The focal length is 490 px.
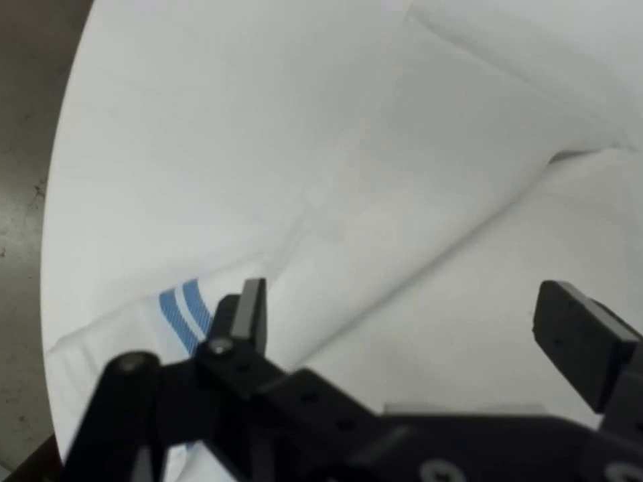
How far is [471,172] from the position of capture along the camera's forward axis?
0.265m

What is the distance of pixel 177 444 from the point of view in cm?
11.3

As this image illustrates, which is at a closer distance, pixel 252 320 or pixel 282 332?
pixel 252 320

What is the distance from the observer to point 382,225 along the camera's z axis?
10.90 inches

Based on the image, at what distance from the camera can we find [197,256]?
0.298 m

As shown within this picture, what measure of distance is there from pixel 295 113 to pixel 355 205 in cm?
6.2

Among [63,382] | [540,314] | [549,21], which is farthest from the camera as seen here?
[63,382]

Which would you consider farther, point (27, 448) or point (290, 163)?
point (27, 448)

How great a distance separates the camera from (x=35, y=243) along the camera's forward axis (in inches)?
46.44

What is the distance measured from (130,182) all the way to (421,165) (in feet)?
0.570

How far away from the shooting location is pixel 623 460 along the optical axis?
0.077 metres

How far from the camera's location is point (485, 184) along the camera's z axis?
0.265 meters

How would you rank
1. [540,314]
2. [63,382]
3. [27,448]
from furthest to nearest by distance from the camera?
[27,448] > [63,382] > [540,314]

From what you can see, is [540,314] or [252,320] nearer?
[252,320]

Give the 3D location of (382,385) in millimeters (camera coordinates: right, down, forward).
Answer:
(36, 86, 292)

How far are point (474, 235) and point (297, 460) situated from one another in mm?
198

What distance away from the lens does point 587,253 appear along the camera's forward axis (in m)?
0.263

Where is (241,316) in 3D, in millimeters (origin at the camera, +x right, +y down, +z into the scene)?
(-21, 20, 130)

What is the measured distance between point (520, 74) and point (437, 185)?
0.227 feet

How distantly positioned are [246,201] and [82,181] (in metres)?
0.107

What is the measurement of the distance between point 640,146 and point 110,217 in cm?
29.8

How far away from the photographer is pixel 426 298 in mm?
280

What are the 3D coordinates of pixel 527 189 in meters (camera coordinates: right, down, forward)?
(0.108, -0.027, 0.262)
